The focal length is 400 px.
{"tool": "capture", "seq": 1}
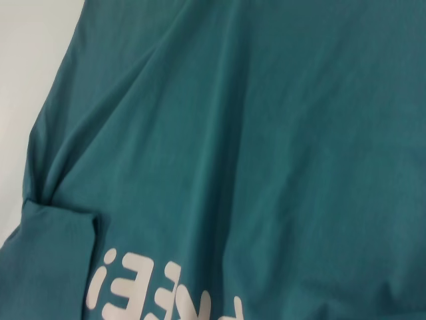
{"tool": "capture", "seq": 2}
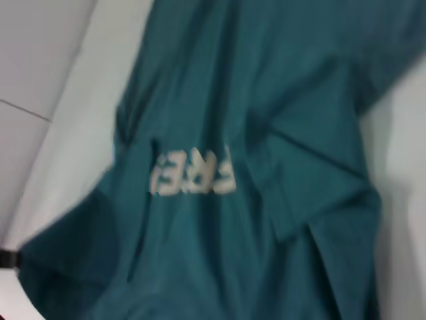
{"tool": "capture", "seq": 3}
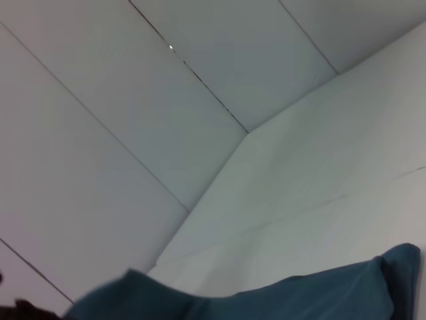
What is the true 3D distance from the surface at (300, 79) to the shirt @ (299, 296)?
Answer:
Approx. 0.838 metres.
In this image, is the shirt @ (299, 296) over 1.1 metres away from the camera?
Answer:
No.
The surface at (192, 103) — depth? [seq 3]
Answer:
Approx. 1.336 metres.
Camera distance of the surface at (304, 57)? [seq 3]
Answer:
Approx. 1.125 metres.
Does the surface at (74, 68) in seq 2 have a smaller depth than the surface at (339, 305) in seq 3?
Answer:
No.
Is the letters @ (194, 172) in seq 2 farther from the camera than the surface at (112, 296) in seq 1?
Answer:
Yes.
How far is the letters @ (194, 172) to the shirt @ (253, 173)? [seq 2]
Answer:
Approx. 0.091 metres.
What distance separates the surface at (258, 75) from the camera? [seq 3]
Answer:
Approx. 1.238 metres.
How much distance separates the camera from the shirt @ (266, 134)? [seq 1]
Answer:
Approx. 0.311 metres.
